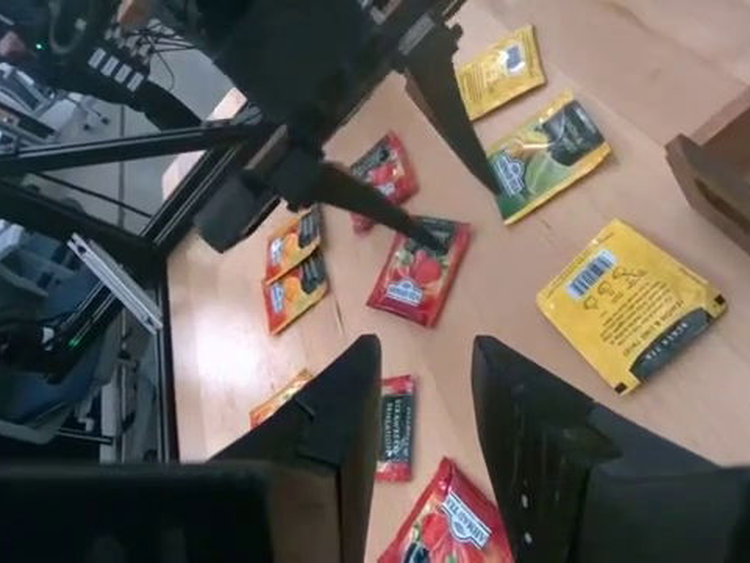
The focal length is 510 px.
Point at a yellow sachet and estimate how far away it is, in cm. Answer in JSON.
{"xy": [630, 305], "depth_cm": 25.2}
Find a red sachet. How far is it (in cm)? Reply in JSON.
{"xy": [419, 271], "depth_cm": 35.7}
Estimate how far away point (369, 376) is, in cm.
8.5
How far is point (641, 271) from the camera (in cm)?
25.6
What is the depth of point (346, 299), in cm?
40.6
